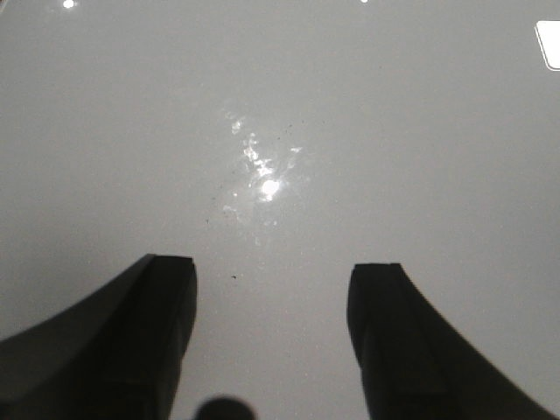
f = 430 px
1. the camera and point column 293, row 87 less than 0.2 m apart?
Nope.
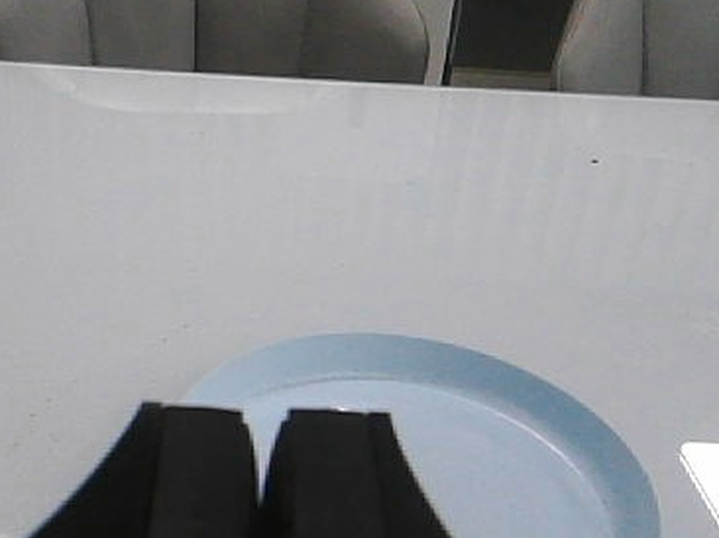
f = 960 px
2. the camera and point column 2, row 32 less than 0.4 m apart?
Nope.
